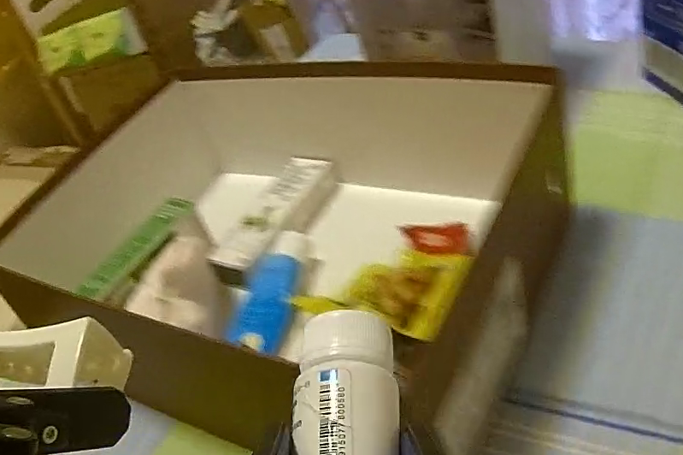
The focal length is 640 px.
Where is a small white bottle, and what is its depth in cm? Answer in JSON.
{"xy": [347, 387], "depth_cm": 14.0}
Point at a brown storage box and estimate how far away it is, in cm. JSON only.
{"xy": [423, 144], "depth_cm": 46.0}
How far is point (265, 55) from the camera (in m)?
1.200
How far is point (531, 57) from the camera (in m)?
0.532
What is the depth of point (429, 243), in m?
0.419
